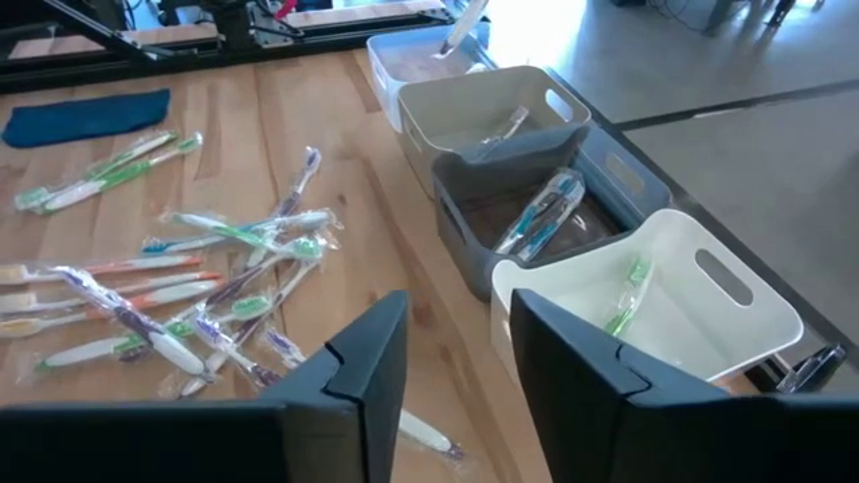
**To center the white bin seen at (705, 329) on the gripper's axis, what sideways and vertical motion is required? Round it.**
0.23 m to the right, 0.15 m down

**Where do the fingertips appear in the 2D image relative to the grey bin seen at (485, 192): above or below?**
below

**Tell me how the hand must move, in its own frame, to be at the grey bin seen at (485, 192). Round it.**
0.05 m to the right, 0.07 m down, 0.38 m forward

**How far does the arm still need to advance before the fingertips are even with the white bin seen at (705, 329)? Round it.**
about 0.23 m

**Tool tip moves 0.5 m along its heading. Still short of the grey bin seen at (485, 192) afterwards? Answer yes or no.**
no

